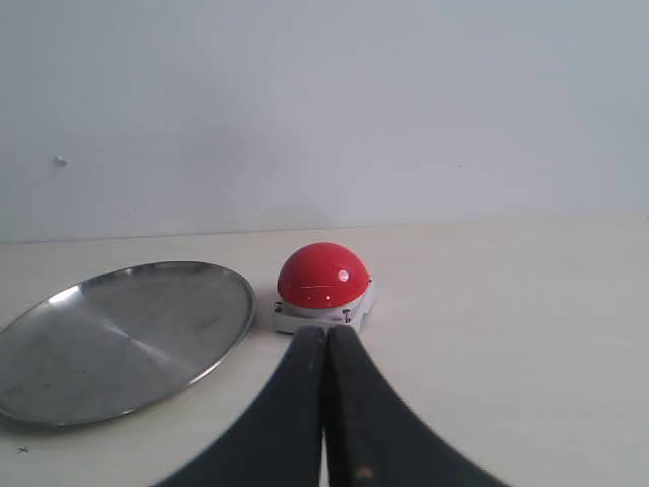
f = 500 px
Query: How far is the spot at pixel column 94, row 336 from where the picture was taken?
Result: 51.3cm.
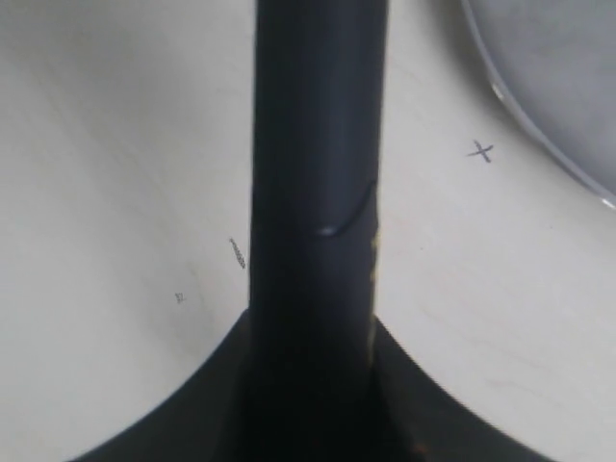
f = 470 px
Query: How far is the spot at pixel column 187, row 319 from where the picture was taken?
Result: 20.2cm.
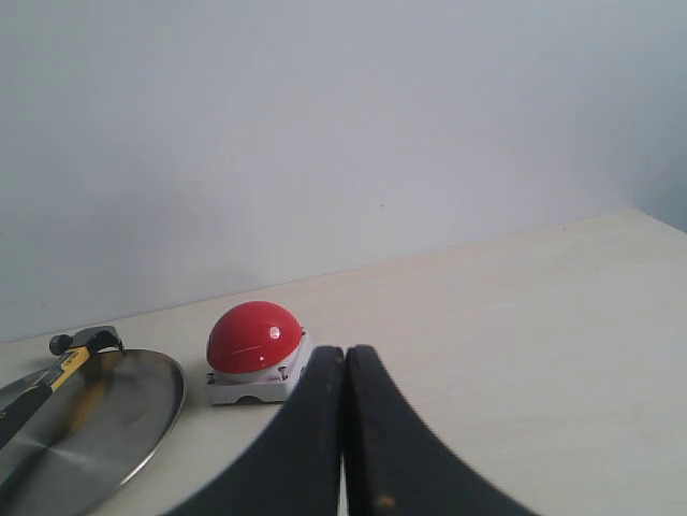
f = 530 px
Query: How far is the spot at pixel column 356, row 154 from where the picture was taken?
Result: 65.7cm.
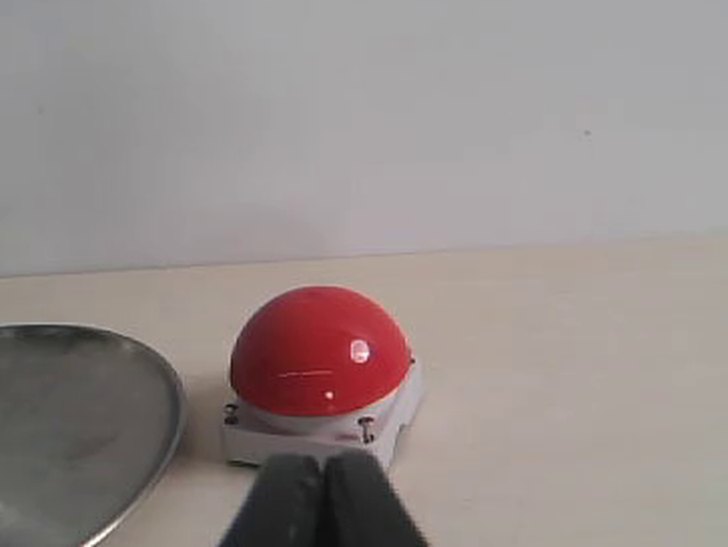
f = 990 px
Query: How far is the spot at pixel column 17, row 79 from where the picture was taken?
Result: 66.4cm.
